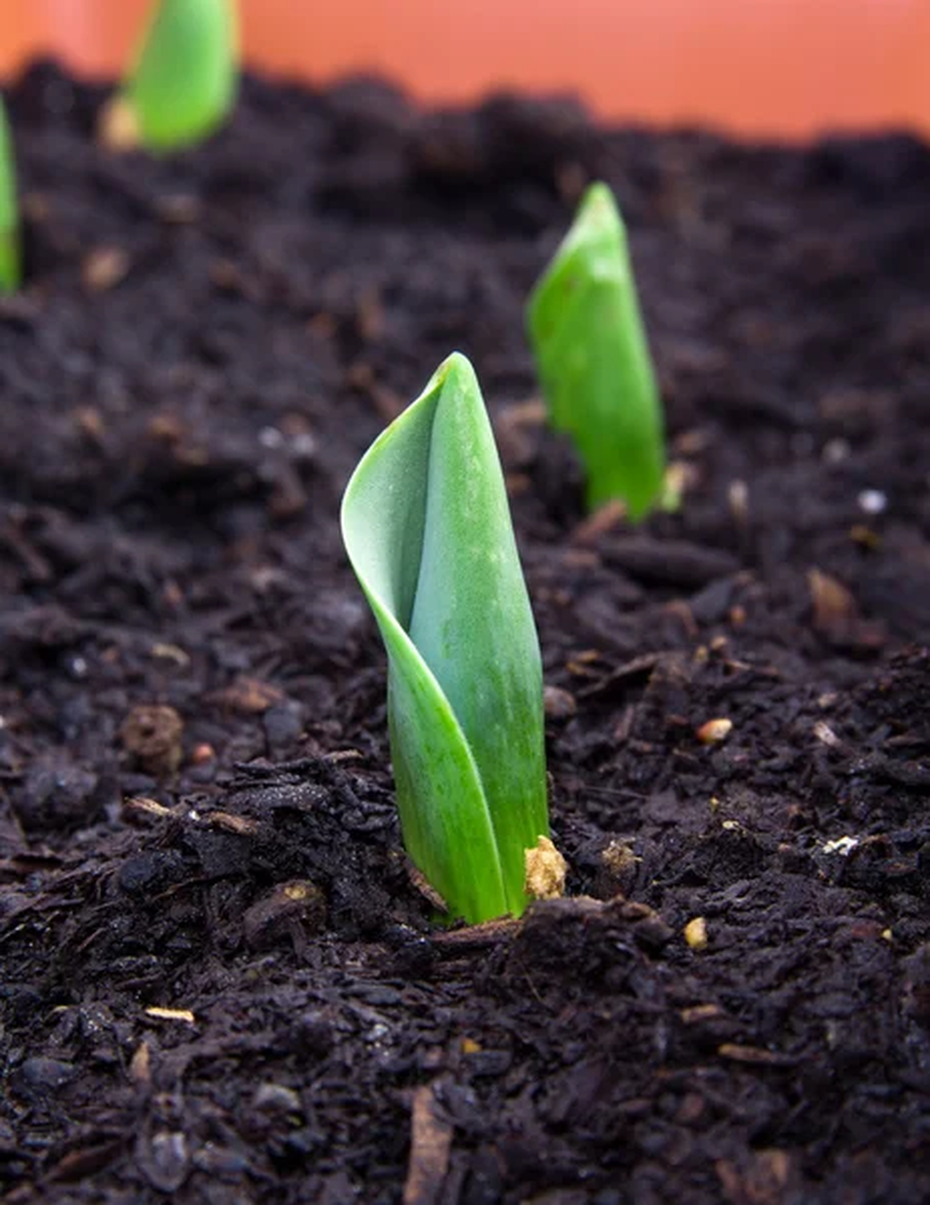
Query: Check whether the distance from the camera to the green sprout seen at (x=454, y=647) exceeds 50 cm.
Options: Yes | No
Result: No
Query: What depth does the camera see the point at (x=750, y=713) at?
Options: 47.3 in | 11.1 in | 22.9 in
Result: 11.1 in
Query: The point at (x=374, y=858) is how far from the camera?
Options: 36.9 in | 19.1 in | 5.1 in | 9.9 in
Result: 9.9 in
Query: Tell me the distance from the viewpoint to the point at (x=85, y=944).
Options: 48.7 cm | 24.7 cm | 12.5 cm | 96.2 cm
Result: 24.7 cm
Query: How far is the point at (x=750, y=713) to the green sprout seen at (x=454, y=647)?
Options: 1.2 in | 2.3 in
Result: 2.3 in
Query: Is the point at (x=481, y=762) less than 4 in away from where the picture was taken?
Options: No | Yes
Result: No
